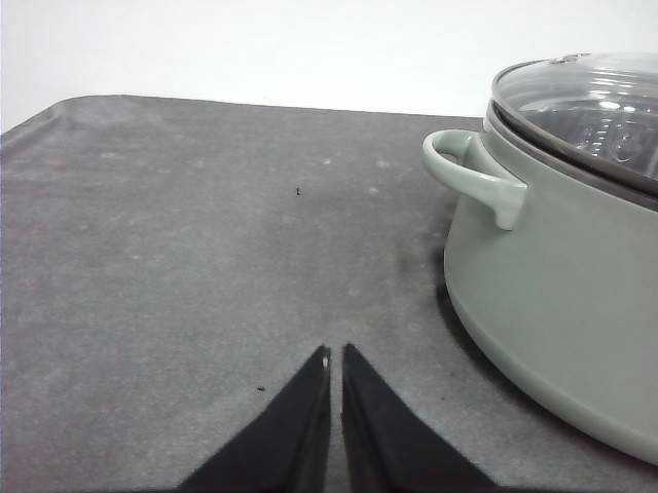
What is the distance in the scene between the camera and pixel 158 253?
0.37 meters

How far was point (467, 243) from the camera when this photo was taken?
268mm

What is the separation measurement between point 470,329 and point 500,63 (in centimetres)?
55.4

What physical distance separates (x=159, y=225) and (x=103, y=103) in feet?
1.24

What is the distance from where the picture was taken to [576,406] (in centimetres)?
22.1

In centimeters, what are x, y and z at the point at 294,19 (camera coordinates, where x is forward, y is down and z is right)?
(65.7, -31.8, -6.7)

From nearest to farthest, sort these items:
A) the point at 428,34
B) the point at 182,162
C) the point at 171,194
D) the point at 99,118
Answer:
the point at 171,194 → the point at 182,162 → the point at 99,118 → the point at 428,34

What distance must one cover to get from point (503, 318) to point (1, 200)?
0.43 metres

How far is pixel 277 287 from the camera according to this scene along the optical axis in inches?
13.46

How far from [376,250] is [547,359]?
0.615 feet

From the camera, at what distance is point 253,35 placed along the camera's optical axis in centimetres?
66.7

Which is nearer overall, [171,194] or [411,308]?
[411,308]

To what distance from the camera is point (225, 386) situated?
0.26 metres

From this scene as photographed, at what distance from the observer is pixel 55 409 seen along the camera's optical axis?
243mm

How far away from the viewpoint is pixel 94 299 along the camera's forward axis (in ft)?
1.04

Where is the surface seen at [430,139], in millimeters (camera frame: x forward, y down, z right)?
(253, -58, 48)

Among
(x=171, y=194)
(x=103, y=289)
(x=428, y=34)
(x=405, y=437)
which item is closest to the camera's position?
(x=405, y=437)

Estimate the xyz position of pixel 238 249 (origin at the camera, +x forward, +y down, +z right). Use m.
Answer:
(0.380, 0.003, -0.085)

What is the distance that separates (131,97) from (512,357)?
0.68 meters

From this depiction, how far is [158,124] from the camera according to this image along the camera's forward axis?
2.017 ft

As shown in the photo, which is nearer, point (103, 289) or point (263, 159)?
point (103, 289)

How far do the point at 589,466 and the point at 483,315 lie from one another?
0.09 meters

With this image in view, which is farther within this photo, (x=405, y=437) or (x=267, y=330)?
(x=267, y=330)
